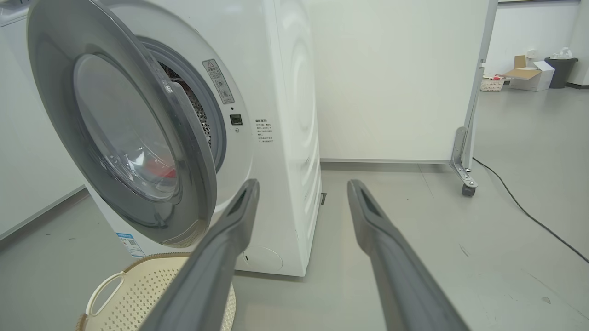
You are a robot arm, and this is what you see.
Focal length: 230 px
The depth at the spot at pixel (244, 288) is 62cm.
The spot at pixel (166, 107) and the spot at pixel (177, 45) are 19cm apart.
The range from the camera to the spot at pixel (361, 276) is 60cm.
From the viewpoint of this photo, the spot at pixel (166, 107) is 26cm away.
The spot at pixel (236, 139) has a depth from the camera of 45cm.
The distance between the lens and the spot at pixel (154, 160) is 53cm.
The camera is separated from the spot at pixel (177, 45) by 38cm.
